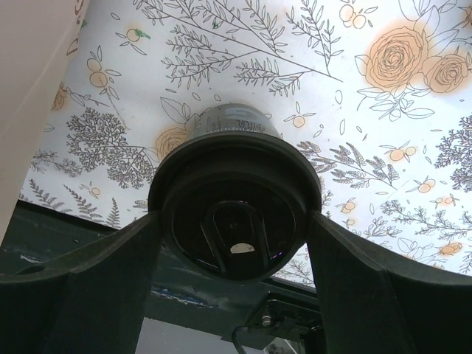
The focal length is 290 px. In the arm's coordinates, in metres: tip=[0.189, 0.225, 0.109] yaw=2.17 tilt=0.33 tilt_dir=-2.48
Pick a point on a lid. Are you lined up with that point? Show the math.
Lid: at (234, 193)
Spot straight below the gripper: (233, 217)
Offset right in the image ≈ 0.001 m
Offset up in the image ≈ 0.019 m
Image right, in the arm's axes = (cos(yaw), sin(yaw)) = (cos(2.17), sin(2.17)) = (-0.564, 0.826)
Image up, in the arm's axes = (-sin(yaw), cos(yaw)) = (-0.826, -0.564)
Move = offset right × image right + offset up × image up = 0.001 × (-0.564, 0.826) + 0.019 × (-0.826, -0.564) = (-0.016, -0.010) m
Goal = tip + move = (0.189, 0.225) + (-0.016, -0.010) = (0.173, 0.215) m
Distance to move = √((-0.016)² + (-0.010)²) = 0.019 m
Lined up (within 0.02 m)? 0.019 < 0.02, so yes
